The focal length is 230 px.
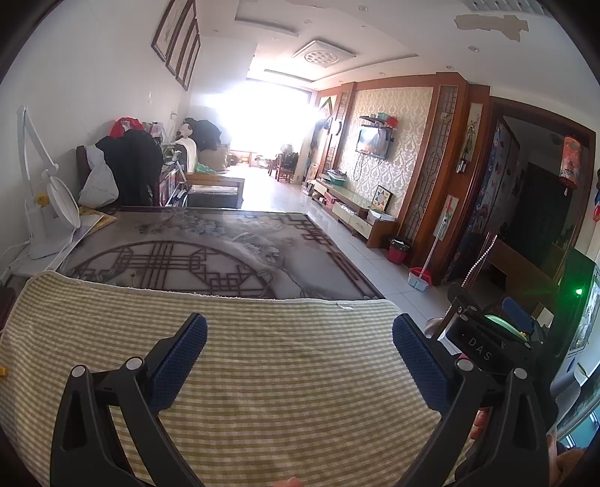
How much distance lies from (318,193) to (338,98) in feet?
6.843

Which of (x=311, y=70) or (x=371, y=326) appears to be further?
(x=311, y=70)

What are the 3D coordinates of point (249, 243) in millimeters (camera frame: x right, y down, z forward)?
(-122, -21, 552)

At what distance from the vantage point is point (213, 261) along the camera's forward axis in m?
0.452

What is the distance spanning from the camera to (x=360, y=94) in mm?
3264

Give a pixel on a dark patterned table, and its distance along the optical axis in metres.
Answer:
[210, 259], 0.456 metres

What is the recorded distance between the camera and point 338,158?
397.4cm

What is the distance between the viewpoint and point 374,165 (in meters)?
3.110

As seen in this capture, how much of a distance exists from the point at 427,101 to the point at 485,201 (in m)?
1.393

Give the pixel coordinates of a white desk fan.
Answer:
[49,221]

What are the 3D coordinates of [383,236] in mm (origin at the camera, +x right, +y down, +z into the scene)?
(1028, -188, 2701)

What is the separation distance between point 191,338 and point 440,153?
272.9cm

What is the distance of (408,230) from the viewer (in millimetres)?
2517

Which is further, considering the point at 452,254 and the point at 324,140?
the point at 324,140

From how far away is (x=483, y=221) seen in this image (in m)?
2.155

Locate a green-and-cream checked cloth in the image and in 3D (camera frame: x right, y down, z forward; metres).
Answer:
[293, 420], at (-0.008, 0.185, 0.205)

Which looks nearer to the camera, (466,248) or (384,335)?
(384,335)

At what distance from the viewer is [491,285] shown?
95.34 inches

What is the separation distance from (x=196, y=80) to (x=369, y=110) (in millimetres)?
2732

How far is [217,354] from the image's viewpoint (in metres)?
0.262
